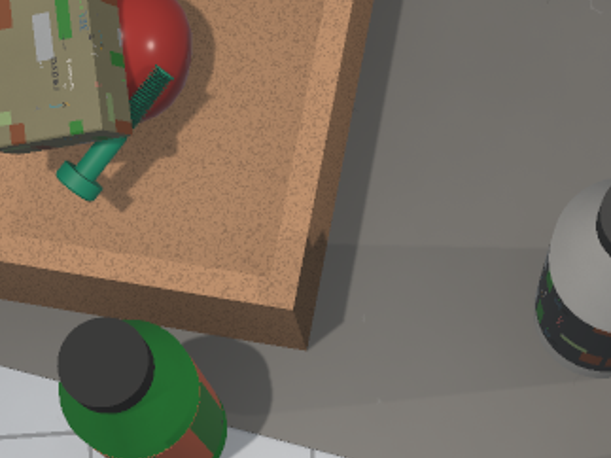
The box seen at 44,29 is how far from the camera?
0.613 metres
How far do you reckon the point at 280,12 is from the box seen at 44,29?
0.128 metres
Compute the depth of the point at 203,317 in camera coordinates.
0.635 metres
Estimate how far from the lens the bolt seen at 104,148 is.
0.639 metres
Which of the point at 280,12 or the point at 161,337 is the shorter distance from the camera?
the point at 161,337
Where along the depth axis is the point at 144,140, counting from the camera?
0.690 metres
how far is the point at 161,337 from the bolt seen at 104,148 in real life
0.112 metres
